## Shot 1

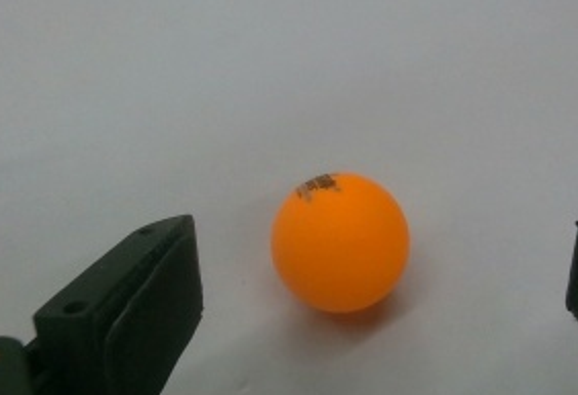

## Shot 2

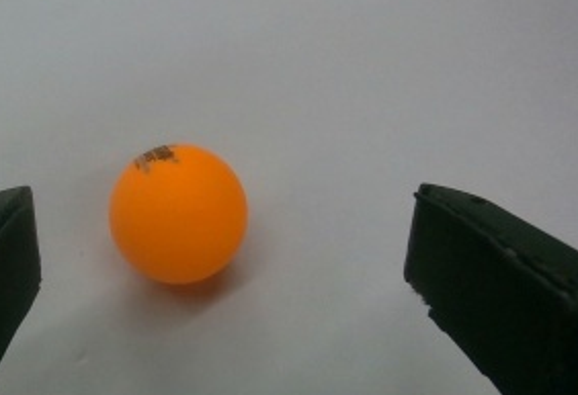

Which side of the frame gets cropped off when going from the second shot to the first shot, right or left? right
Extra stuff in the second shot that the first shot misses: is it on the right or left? right
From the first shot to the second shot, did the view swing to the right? yes
